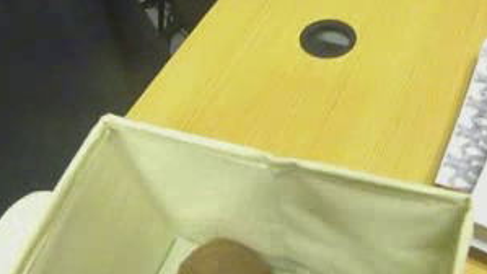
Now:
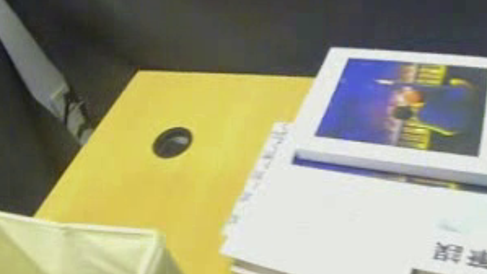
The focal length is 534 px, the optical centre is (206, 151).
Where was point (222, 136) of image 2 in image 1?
[398, 41]
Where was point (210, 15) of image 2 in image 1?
out of view
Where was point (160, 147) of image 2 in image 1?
[310, 43]
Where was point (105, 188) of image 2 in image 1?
[237, 86]
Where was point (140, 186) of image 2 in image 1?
[290, 91]
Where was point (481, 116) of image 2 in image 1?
out of view
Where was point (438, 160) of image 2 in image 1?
out of view
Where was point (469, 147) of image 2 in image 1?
out of view
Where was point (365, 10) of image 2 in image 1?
out of view
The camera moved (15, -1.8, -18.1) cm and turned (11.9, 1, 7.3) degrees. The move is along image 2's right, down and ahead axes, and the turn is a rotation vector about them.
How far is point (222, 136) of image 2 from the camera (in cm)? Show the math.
Match in image 1: (398, 41)
Lens distortion: too large to triangulate
Estimated depth ≈ 69.0 cm
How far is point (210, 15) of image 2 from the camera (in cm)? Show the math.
Match in image 1: out of view, so can't triangulate
Estimated depth ≈ 77.2 cm
